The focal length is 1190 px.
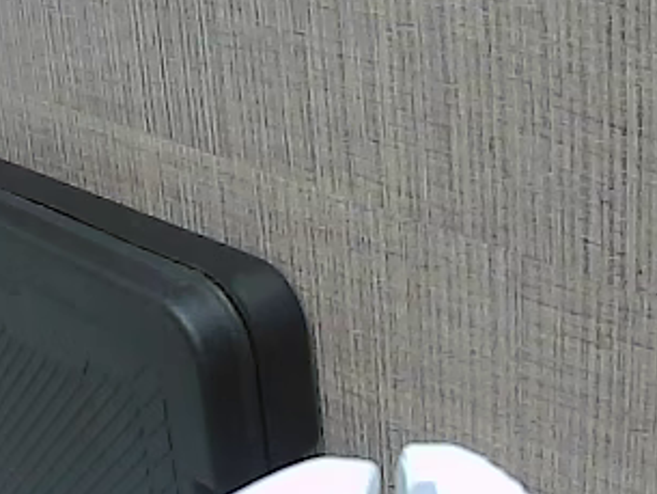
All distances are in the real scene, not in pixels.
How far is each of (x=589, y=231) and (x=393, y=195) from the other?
1.05 inches

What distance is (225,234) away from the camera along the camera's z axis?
161 mm

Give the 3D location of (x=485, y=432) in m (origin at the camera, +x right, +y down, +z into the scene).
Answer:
(0.019, 0.022, 0.141)

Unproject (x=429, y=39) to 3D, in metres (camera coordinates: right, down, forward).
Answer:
(0.011, -0.023, 0.129)

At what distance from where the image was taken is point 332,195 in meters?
0.146

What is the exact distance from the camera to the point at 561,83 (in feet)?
0.389

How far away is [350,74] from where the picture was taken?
0.138 metres

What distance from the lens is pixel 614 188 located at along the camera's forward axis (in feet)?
0.388

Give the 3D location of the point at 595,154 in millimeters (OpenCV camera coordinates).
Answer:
(27, -9, 118)

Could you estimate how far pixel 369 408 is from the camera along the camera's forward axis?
0.153 m

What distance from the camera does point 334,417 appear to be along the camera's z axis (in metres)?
0.158

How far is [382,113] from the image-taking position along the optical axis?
0.136 metres

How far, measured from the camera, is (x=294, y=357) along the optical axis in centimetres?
15.6

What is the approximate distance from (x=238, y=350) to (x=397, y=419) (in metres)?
0.022

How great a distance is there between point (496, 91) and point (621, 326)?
0.093 feet

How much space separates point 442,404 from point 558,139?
3.9 cm

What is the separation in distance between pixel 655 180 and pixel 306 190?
49 mm

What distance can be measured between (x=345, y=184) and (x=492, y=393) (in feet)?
0.101
